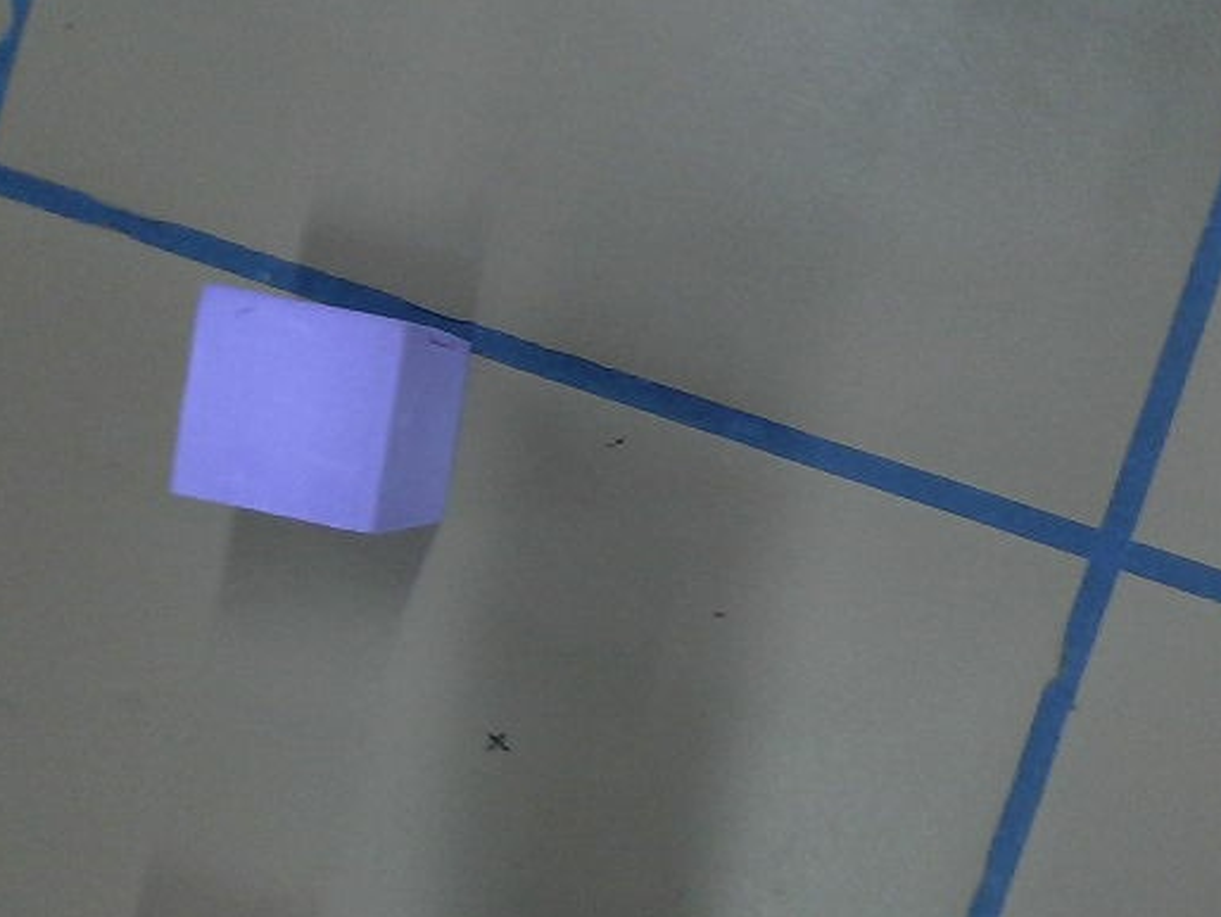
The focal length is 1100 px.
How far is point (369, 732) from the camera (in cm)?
36.4
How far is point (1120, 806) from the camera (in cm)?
34.7
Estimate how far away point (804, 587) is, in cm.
35.3
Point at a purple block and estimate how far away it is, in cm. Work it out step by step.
Pixel: (321, 412)
Opposite edges: (185, 389), (453, 439)
Size in pixels = sqrt((453 - 185)**2 + (439 - 389)**2) = 273 px
Actual size ~ 7.8 cm
Distance from the camera = focal length * actual size / size in pixels = 1100 * 7.8 / 273 = 31.4 cm
